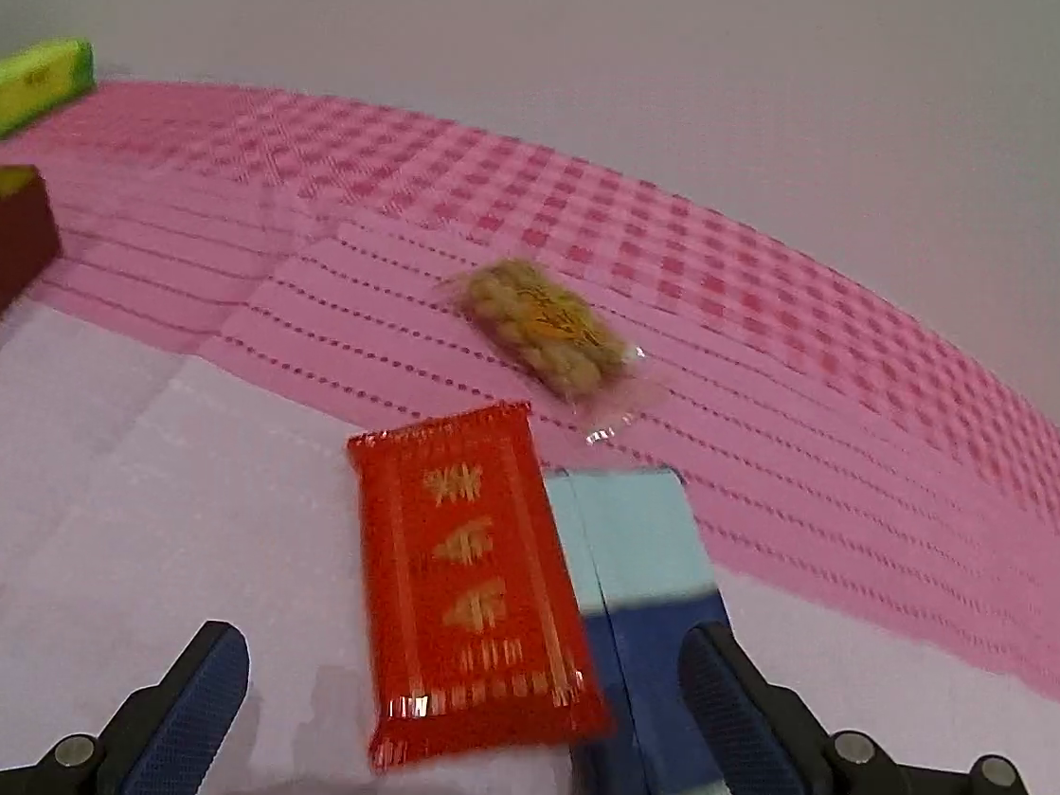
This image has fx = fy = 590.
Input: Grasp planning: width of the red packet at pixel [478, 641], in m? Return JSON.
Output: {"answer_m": 0.053}
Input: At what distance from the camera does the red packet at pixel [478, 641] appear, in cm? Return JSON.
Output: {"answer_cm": 13.9}
